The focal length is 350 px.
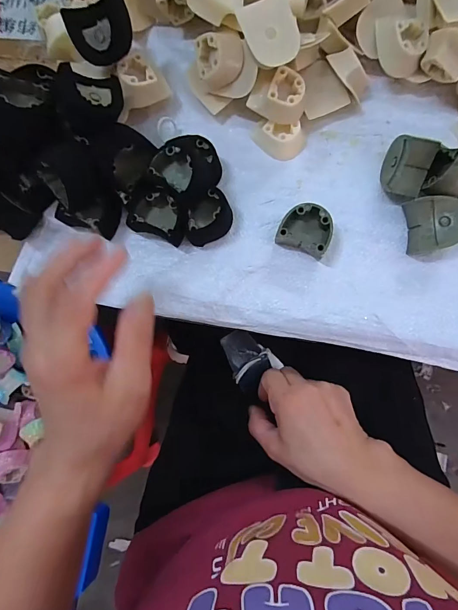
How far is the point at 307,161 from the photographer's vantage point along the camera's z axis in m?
0.328

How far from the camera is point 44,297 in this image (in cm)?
20.2

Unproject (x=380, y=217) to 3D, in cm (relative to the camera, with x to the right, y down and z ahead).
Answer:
(13.8, -8.0, 31.5)

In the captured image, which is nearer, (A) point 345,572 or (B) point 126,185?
(A) point 345,572

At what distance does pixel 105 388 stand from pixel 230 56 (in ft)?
0.916

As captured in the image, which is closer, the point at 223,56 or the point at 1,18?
the point at 223,56

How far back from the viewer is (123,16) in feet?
0.936

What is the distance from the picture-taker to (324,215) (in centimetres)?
29.3

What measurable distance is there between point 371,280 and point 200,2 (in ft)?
0.867

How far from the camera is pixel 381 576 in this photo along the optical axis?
0.595 ft

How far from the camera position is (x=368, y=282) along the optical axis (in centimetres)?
30.9

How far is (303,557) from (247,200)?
27.6cm

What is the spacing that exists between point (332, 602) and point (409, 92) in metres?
0.402

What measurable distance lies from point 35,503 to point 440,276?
35.0 cm

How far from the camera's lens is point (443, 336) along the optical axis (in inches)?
11.82

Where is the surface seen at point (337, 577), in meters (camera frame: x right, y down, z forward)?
(0.056, 0.142, 0.181)

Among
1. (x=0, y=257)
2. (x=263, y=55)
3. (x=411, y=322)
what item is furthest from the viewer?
(x=0, y=257)

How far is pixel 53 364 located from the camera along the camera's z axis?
0.612 ft

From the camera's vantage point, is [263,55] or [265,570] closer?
[265,570]

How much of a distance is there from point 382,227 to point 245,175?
135 mm

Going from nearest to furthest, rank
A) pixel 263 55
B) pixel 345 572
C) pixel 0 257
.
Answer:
1. pixel 345 572
2. pixel 263 55
3. pixel 0 257

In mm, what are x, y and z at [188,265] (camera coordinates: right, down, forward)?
(-38, -38, 325)

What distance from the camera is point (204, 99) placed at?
0.326 m
